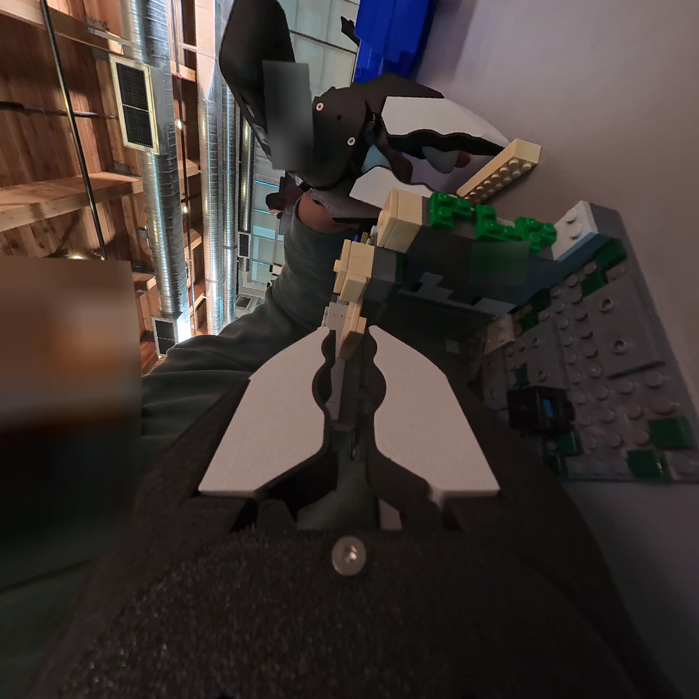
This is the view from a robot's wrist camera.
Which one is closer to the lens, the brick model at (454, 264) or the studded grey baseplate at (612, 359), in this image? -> studded grey baseplate
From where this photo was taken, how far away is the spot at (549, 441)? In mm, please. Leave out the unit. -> 113
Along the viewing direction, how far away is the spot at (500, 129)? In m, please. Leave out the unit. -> 0.207
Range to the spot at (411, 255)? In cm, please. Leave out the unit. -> 12.1
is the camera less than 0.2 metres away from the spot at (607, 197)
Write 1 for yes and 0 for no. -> 1
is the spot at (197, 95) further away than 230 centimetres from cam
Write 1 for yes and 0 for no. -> 1
